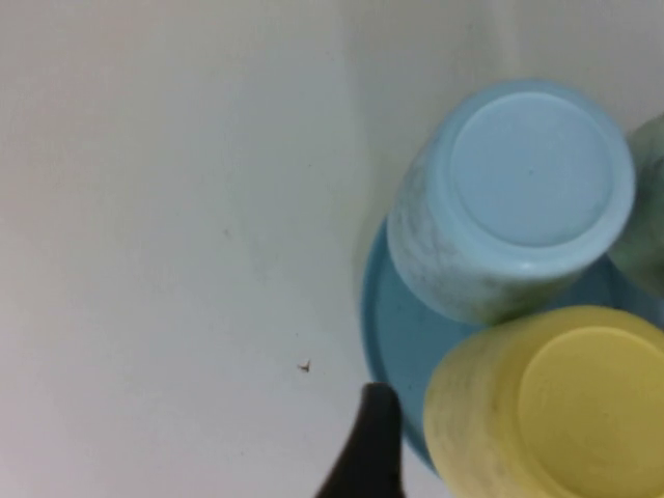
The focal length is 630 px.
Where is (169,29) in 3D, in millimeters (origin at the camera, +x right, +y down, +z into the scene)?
(-87, -126, 342)

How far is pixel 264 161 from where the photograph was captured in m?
0.329

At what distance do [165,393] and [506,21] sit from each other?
26.8cm

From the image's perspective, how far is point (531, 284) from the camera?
193 millimetres

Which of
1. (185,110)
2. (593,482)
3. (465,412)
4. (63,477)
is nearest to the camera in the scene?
(593,482)

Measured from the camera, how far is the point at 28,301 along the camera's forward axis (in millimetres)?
314

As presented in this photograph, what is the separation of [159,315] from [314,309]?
0.077 metres

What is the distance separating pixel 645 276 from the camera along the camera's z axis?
0.242 metres

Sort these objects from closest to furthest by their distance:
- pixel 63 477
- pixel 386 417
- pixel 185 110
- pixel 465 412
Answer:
pixel 386 417, pixel 465 412, pixel 63 477, pixel 185 110

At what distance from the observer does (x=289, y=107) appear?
13.21 inches

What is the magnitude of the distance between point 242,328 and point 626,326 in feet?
0.618

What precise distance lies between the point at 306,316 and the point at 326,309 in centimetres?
1.1

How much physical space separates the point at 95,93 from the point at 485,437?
0.268 m

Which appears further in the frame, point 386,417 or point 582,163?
point 582,163

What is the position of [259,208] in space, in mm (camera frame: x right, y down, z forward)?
(-36, -28, 325)

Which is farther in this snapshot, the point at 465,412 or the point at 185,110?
the point at 185,110

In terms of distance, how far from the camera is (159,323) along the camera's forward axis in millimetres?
313

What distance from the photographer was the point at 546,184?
178 mm

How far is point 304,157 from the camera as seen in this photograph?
0.330 meters

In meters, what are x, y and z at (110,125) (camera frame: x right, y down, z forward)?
(-0.115, -0.072, 0.331)

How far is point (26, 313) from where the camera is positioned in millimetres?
313

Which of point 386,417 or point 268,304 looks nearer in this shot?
point 386,417

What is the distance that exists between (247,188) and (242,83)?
0.058 m
